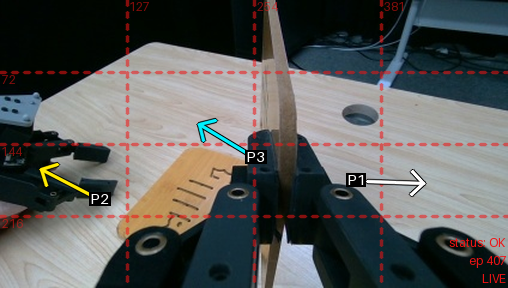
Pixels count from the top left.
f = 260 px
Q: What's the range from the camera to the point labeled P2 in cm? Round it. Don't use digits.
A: Thirty-one centimetres
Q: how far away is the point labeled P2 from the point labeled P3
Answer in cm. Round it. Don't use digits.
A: Twenty centimetres
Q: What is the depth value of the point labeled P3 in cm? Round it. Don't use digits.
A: Forty centimetres
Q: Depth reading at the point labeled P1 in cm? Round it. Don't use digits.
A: Twenty-eight centimetres
